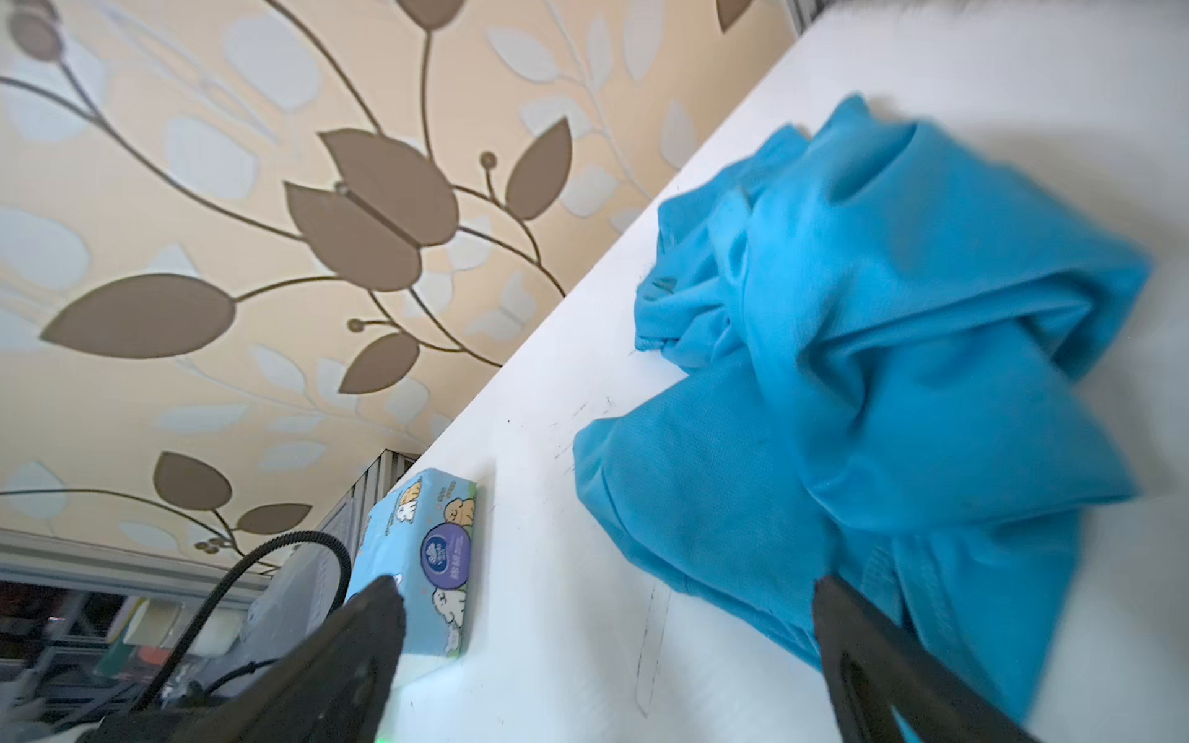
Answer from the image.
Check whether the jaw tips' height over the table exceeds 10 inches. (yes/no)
No
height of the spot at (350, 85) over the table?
10.3 inches
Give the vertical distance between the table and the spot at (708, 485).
1.4 inches
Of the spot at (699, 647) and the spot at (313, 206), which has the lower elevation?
The spot at (699, 647)
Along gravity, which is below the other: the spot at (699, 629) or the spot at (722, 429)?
The spot at (699, 629)
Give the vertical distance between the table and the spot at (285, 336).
7.5 inches
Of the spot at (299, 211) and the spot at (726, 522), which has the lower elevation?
The spot at (726, 522)
